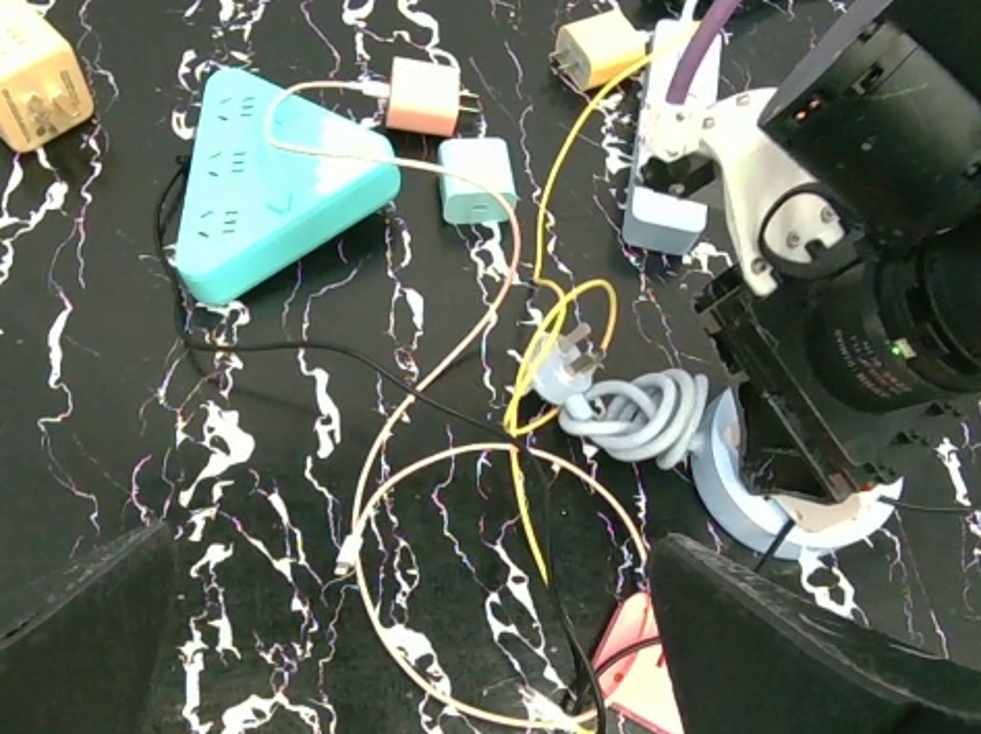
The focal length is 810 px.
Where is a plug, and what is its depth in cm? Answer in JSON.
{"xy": [598, 48], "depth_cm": 51.7}
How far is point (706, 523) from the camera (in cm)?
42.2
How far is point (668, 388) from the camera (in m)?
0.40
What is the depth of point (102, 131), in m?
0.50
